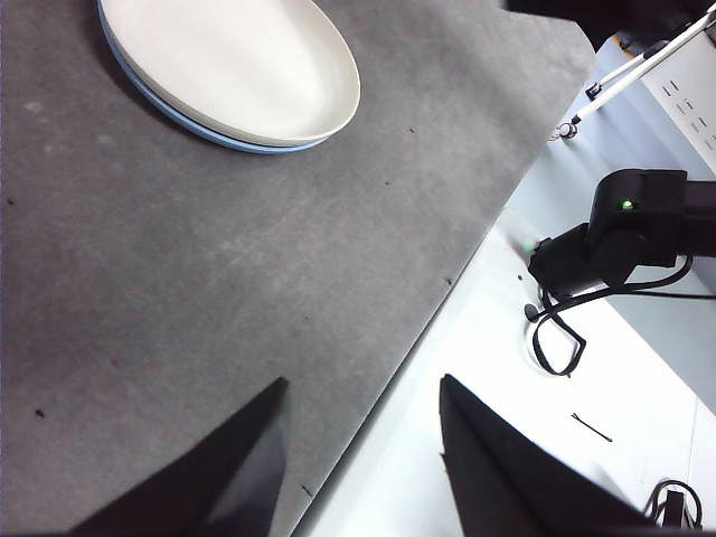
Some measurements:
The lateral correction needed for the blue plate near (x=209, y=134) is to the left.
The vertical component of the blue plate near (x=209, y=134)'s offset from the gripper axis, in the wrist image, is three centimetres up.
Relative to the end effector, the white plate near (x=262, y=72) falls on the left.
Ignoring sideways offset, the blue plate near (x=209, y=134) is ahead of the fingertips along the gripper's pointing direction by twenty-seven centimetres.
The white plate near (x=262, y=72) sits forty-three centimetres from the camera.
